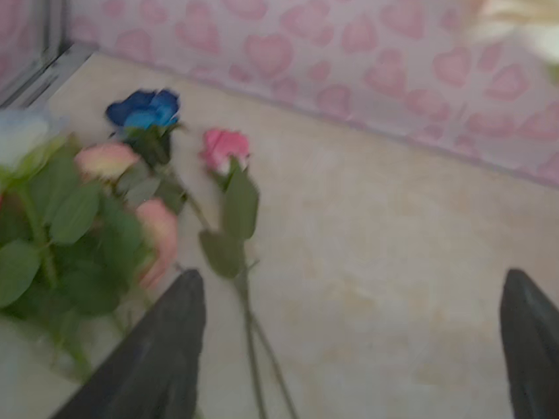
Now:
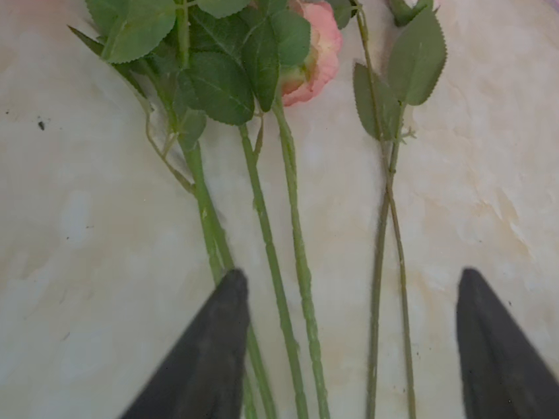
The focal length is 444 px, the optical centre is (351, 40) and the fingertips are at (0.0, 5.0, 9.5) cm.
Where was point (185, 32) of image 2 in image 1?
[50, 265]
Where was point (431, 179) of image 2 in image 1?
[281, 286]
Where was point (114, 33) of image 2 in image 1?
out of view
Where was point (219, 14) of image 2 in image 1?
[72, 240]
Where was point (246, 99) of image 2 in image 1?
[111, 290]
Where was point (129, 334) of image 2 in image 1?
out of view
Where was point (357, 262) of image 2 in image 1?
[237, 375]
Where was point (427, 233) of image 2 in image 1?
[290, 326]
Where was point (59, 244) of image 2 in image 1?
out of view
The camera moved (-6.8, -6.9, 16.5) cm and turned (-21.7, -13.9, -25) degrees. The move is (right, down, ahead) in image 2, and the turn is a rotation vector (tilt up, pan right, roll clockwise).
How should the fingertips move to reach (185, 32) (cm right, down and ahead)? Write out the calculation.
In image 1: (50, 265)
Lens distortion: small, but non-square pixels can throw off triangulation
Depth: about 24.4 cm
Right of the camera = (x - centre x) * depth / focal length = (185 - 351) * 24.4 / 444 = -9.1 cm
Down from the camera = (y - centre y) * depth / focal length = (32 - 40) * 24.4 / 444 = -0.4 cm
Offset = (right, down, depth) - fingertips = (-9.1, -0.4, 24.4) - (0.0, 5.0, 9.5) = (-9.1, -5.4, 14.9) cm
Would closing now pinch that exact spot? no
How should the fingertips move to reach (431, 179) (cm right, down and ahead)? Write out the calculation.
In image 1: (281, 286)
Lens distortion: small, but non-square pixels can throw off triangulation
Depth: about 32.7 cm
Right of the camera: about 5.9 cm
Down from the camera: about 9.6 cm
Offset = (right, down, depth) - fingertips = (5.9, 9.6, 32.7) - (0.0, 5.0, 9.5) = (5.9, 4.6, 23.2) cm
Would closing now pinch that exact spot? no
